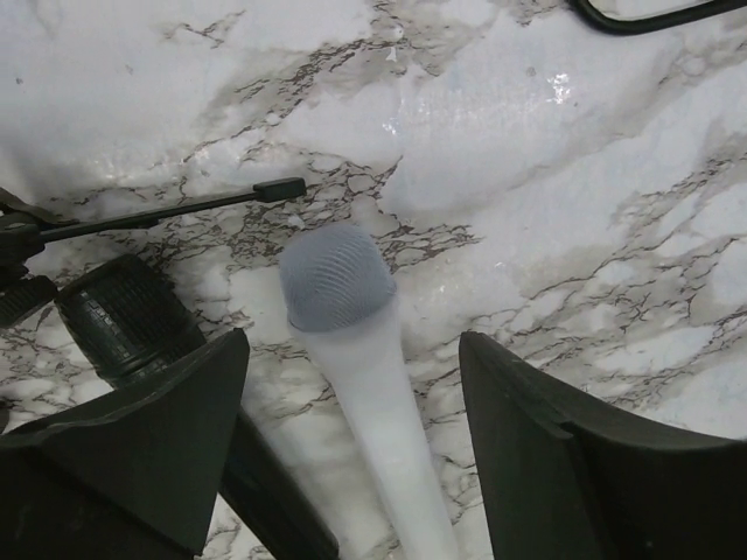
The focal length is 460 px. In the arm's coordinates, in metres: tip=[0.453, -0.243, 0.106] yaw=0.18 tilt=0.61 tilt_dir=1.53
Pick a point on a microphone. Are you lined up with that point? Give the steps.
Microphone: pixel (335, 277)
Spot straight below the gripper: (342, 291)
Offset right in the image ≈ -0.003 m
Offset up in the image ≈ 0.006 m
Image right, in the arm's axes = (cos(yaw), sin(yaw)) = (cos(0.18), sin(0.18)) = (0.984, 0.179)
Image up, in the arm's axes = (-sin(yaw), cos(yaw)) = (-0.179, 0.984)
Move = offset right · image right + offset up · image up = -0.003 · (0.984, 0.179) + 0.006 · (-0.179, 0.984) = (-0.004, 0.005) m
Goal = tip + move = (0.453, -0.243) + (-0.004, 0.005) = (0.449, -0.238) m
Distance to move = √((-0.004)² + 0.005²) = 0.006 m
Lined up (within 0.02 m)? 0.006 < 0.02, so yes
